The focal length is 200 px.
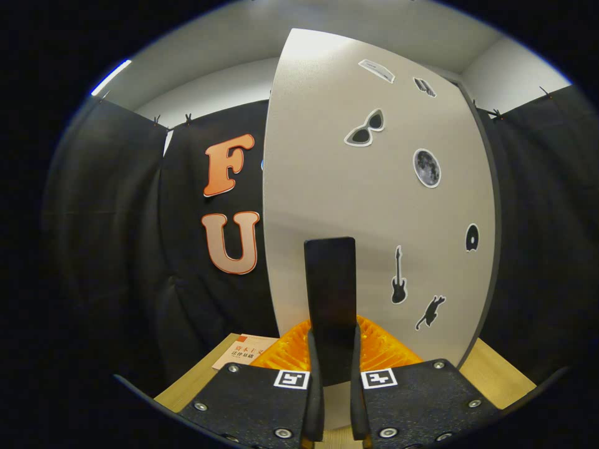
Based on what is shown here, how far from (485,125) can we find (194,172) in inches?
61.67

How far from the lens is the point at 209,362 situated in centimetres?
51.8

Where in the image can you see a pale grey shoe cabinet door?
[365,206]

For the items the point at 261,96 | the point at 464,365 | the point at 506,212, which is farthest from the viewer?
the point at 261,96

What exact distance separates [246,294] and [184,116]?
127.5 centimetres

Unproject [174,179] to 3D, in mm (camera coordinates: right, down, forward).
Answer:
(-669, -269, 909)

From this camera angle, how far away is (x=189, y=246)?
0.873 meters

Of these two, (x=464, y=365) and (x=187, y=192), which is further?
(x=187, y=192)

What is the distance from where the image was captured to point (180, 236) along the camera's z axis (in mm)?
878

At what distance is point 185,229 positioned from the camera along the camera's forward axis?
0.881 m

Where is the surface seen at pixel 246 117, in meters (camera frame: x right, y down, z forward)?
(-0.286, -0.599, 0.857)

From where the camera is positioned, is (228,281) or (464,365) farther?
(228,281)

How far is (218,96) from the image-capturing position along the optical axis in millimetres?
974

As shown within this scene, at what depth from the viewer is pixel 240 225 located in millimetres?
796

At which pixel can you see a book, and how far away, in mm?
(244, 355), 487 mm

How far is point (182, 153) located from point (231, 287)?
83.9cm

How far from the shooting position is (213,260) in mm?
840

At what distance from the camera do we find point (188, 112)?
0.998 m

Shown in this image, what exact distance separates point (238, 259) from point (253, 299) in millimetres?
199
